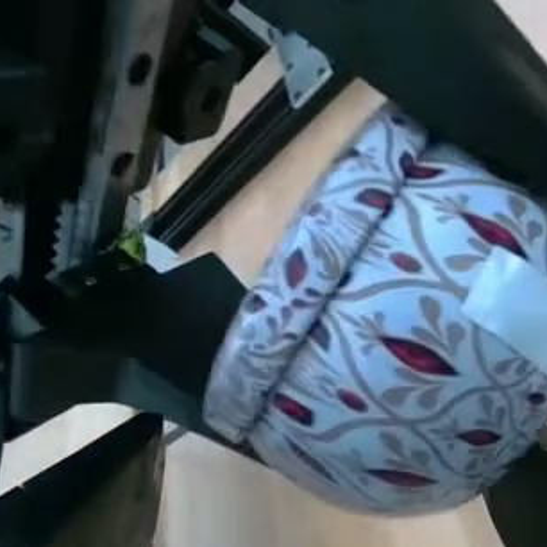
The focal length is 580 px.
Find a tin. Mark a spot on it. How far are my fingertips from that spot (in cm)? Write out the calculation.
Where the fingertips would meet: at (312, 429), depth ≈ 11.0 cm
Tin: at (397, 322), depth ≈ 6.6 cm
Forward = object depth - fingertip depth = 6.6 - 11.0 = -4.4 cm
Right of the fingertips ≈ 0.6 cm
Down from the fingertips ≈ -2.0 cm
Straight-line distance = √(forward² + right² + down²) = √((-4.4)² + 0.6² + (-2.0)²) = 4.9 cm
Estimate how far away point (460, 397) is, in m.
0.067
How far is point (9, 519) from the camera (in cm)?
6.6
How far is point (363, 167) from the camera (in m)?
0.069
